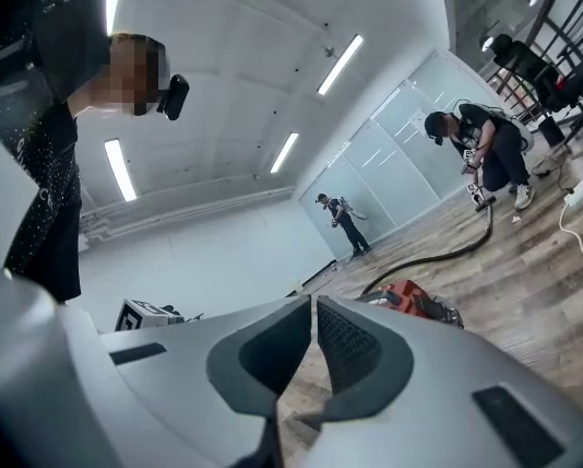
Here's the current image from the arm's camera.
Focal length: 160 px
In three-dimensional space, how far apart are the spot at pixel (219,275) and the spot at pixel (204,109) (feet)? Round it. 12 ft
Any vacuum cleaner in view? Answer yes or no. Yes
